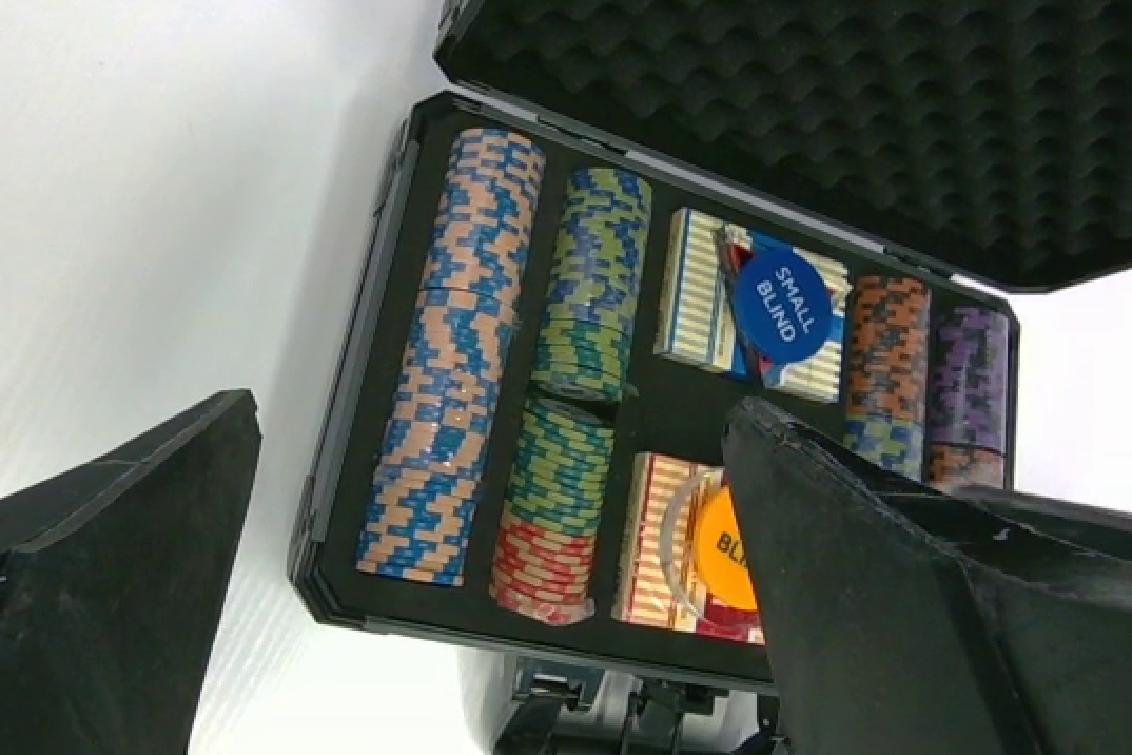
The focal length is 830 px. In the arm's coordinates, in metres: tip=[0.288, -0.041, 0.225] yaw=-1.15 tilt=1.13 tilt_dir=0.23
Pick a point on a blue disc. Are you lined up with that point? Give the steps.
Blue disc: at (781, 296)
Spot straight below the gripper: (317, 460)
Gap right in the image ~ 0.184 m
Gap up in the image ~ 0.070 m
Image right, in the arm's axes = (cos(yaw), sin(yaw)) = (cos(-1.15), sin(-1.15)) = (0.408, -0.913)
Image up, in the arm's axes = (-sin(yaw), cos(yaw)) = (0.913, 0.408)
Move = gap right * image right + gap up * image up = 0.184 * (0.408, -0.913) + 0.070 * (0.913, 0.408) = (0.139, -0.139) m
New position = tip + move = (0.288, -0.041) + (0.139, -0.139) = (0.427, -0.180) m
Distance to move = sqrt(0.139**2 + (-0.139)**2) = 0.197 m
Lined up (within 0.02 m)? 0.197 >= 0.02, so no
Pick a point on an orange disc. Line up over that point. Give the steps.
Orange disc: at (719, 559)
Spot straight below the gripper: (317, 460)
Gap right in the image ~ 0.149 m
Gap up in the image ~ -0.037 m
Image right, in the arm's axes = (cos(yaw), sin(yaw)) = (cos(-1.15), sin(-1.15)) = (0.408, -0.913)
Image up, in the arm's axes = (-sin(yaw), cos(yaw)) = (0.913, 0.408)
Move = gap right * image right + gap up * image up = 0.149 * (0.408, -0.913) + (-0.037) * (0.913, 0.408) = (0.027, -0.151) m
New position = tip + move = (0.288, -0.041) + (0.027, -0.151) = (0.315, -0.192) m
Distance to move = sqrt(0.027**2 + (-0.151)**2) = 0.153 m
Lined up already (within 0.02 m)? 0.153 >= 0.02, so no
